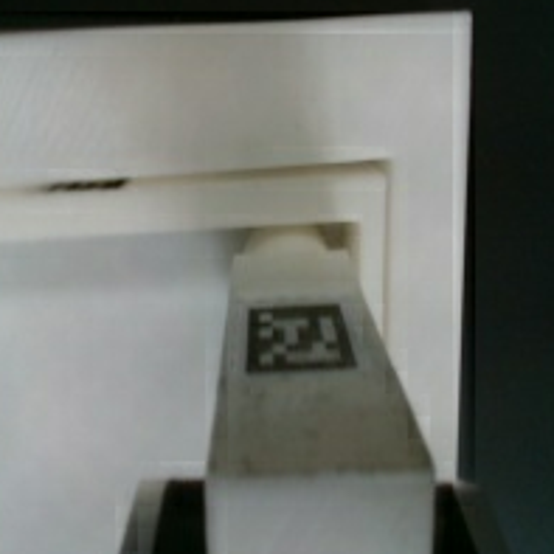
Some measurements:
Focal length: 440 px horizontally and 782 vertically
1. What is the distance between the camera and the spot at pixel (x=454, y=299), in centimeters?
12.7 centimeters
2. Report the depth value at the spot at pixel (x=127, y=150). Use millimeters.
115 millimeters
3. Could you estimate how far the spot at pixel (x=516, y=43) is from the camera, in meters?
0.143 meters
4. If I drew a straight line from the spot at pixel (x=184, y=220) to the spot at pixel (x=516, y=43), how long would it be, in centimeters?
11.0 centimeters
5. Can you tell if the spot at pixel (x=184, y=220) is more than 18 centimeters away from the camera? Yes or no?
no
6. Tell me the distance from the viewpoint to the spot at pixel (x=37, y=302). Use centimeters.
14.5 centimeters
